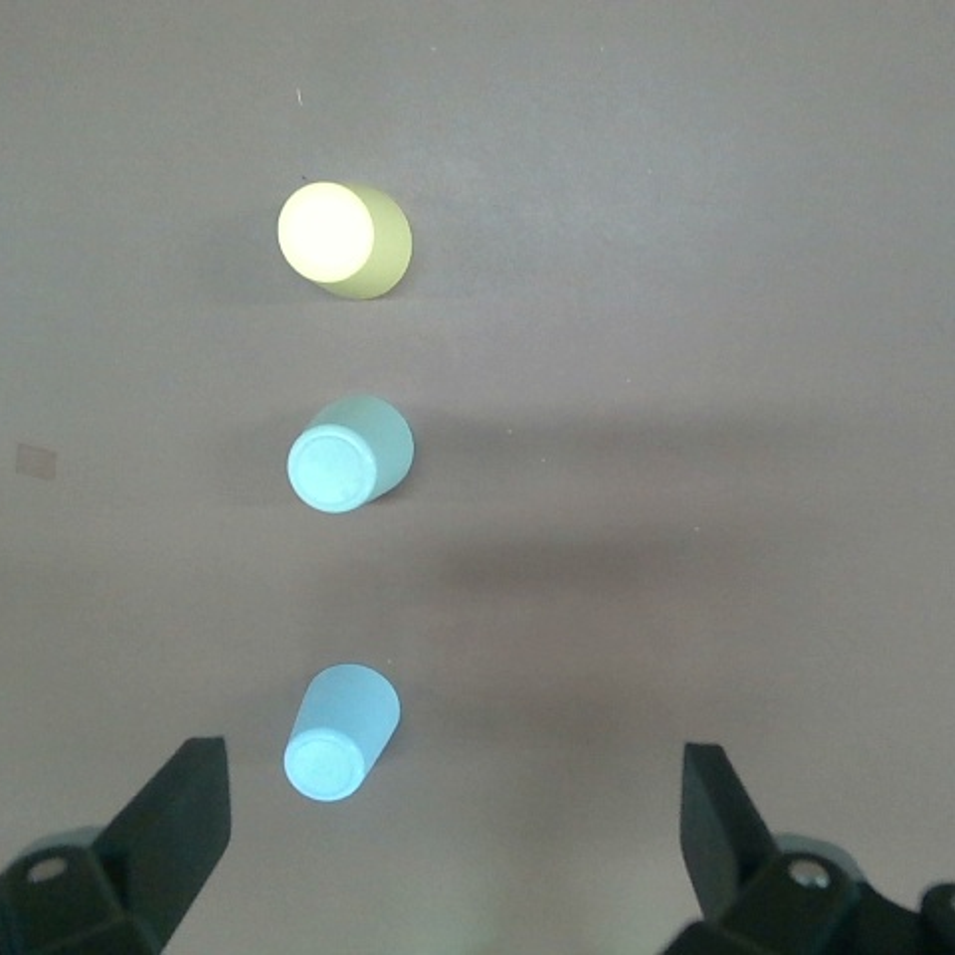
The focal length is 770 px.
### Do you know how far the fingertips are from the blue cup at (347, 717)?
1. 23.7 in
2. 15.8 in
2.

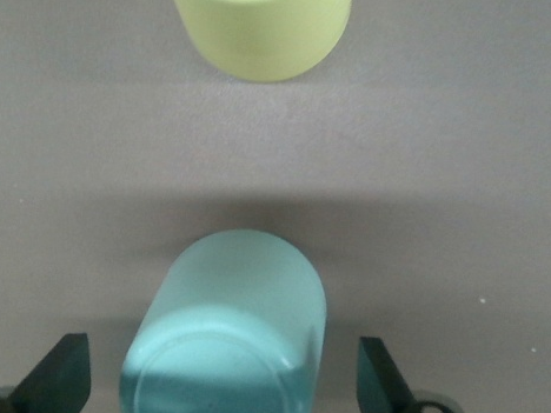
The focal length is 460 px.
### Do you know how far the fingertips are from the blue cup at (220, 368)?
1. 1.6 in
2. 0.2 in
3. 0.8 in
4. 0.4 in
1.

